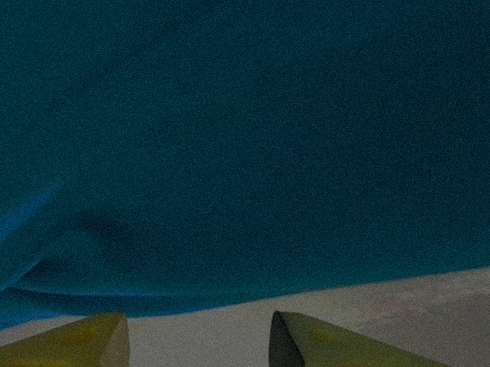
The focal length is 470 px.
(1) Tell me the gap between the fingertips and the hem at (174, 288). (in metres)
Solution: 0.083 m.
